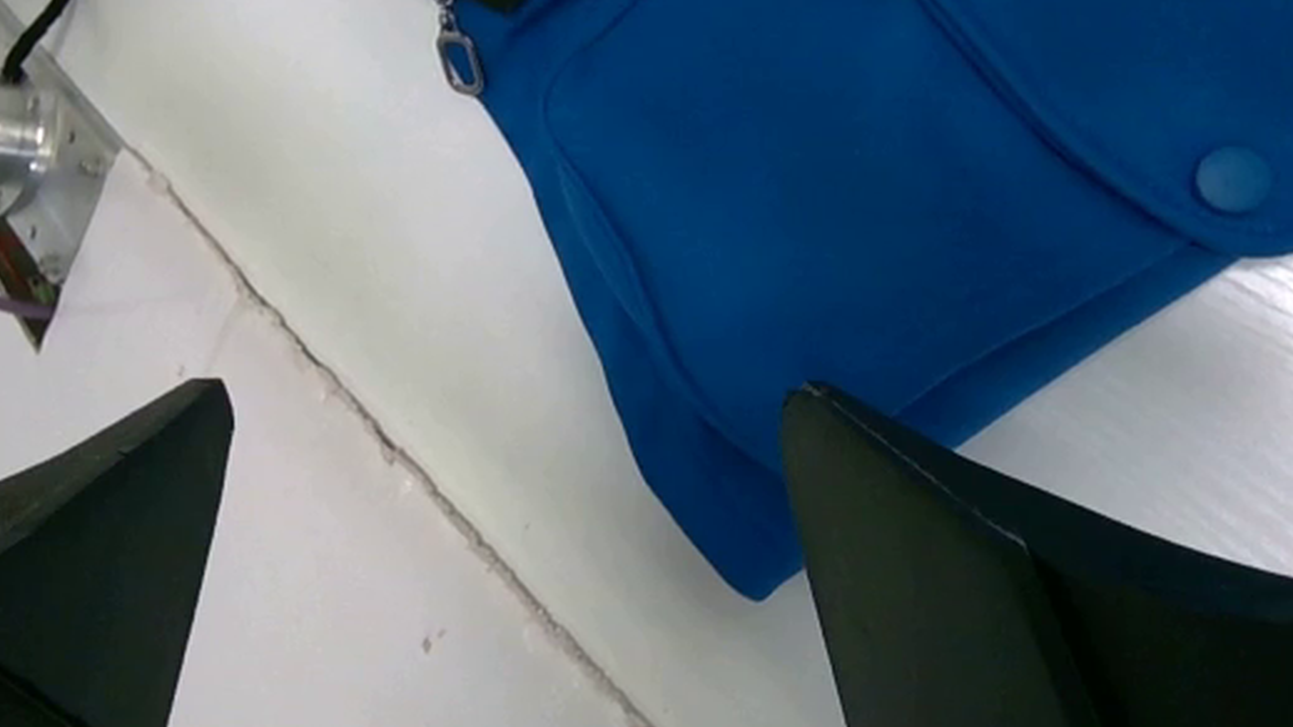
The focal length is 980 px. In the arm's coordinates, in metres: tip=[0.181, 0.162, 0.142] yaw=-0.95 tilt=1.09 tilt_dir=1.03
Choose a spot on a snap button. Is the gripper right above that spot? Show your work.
Snap button: at (1231, 178)
Where the gripper would land: (847, 378)
Gap right in the image: about 0.091 m
Gap up in the image: about 0.043 m
Image right, in the arm's axes = (cos(yaw), sin(yaw)) = (cos(-0.95), sin(-0.95)) = (0.582, -0.813)
Image up, in the arm's axes = (-sin(yaw), cos(yaw)) = (0.813, 0.582)
Move = gap right * image right + gap up * image up = 0.091 * (0.582, -0.813) + 0.043 * (0.813, 0.582) = (0.088, -0.049) m
Goal = tip + move = (0.181, 0.162) + (0.088, -0.049) = (0.269, 0.113) m
Distance to move = sqrt(0.088^2 + (-0.049)^2) = 0.101 m
Lined up (within 0.02 m)? 0.101 >= 0.02, so no
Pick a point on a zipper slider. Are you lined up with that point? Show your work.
Zipper slider: at (457, 48)
Where the gripper would land: (847, 378)
Gap right in the image: about -0.132 m
Gap up in the image: about 0.116 m
Image right, in the arm's axes = (cos(yaw), sin(yaw)) = (cos(-0.95), sin(-0.95)) = (0.582, -0.813)
Image up, in the arm's axes = (-sin(yaw), cos(yaw)) = (0.813, 0.582)
Move = gap right * image right + gap up * image up = -0.132 * (0.582, -0.813) + 0.116 * (0.813, 0.582) = (0.017, 0.175) m
Goal = tip + move = (0.181, 0.162) + (0.017, 0.175) = (0.198, 0.337) m
Distance to move = sqrt(0.017^2 + 0.175^2) = 0.176 m
Lined up (within 0.02 m)? 0.176 >= 0.02, so no
